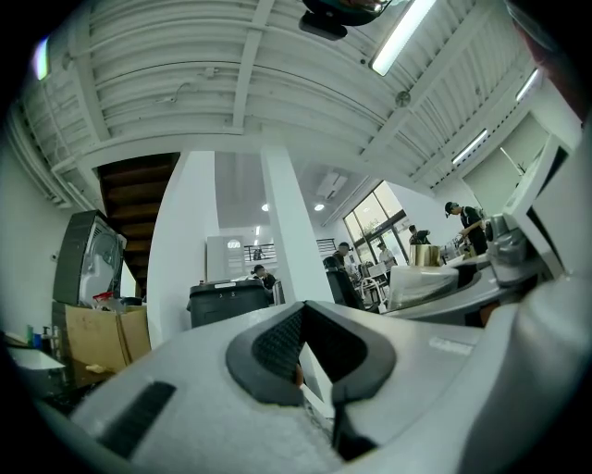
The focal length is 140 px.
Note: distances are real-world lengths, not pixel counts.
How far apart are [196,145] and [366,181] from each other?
5835mm

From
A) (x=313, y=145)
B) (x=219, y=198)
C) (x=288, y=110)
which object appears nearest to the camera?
(x=288, y=110)

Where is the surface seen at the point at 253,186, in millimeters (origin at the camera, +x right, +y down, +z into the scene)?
(-1813, -1929, 5232)

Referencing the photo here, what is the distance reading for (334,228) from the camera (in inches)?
276.14

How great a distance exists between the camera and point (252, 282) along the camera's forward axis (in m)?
0.880

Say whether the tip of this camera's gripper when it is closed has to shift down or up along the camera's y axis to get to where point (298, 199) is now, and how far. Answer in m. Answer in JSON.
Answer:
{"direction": "up", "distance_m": 0.304}

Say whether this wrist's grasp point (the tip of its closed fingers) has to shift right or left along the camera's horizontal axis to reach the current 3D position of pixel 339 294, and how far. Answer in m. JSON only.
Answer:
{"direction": "right", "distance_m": 0.366}

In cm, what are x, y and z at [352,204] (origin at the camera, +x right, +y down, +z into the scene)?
(251.6, -148.4, 635.6)

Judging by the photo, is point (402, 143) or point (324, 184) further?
point (324, 184)

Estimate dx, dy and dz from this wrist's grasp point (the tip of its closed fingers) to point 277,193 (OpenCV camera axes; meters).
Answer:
(-0.163, -0.341, 0.814)

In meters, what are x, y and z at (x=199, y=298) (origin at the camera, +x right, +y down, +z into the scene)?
(-0.636, 0.401, 0.734)

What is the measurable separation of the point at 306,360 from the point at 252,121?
6.886 feet

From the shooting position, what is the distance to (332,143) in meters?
1.707

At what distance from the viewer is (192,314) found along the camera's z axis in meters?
0.697

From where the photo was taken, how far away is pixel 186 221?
3.735ft

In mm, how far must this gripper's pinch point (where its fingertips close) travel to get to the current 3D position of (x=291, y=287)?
619

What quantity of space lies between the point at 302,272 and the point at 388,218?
596.8cm

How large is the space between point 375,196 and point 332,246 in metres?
3.019

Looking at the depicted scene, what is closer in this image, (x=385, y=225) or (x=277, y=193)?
(x=277, y=193)

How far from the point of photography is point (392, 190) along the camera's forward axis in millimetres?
4874

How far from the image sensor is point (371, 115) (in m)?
1.371

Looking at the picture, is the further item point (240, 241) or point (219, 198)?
point (219, 198)

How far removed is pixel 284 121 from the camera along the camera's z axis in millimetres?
1337

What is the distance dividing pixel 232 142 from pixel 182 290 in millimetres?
1450

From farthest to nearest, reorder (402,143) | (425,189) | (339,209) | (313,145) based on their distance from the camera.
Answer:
(339,209), (425,189), (402,143), (313,145)

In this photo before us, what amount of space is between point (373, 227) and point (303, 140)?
17.877ft

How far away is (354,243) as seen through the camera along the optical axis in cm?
644.6
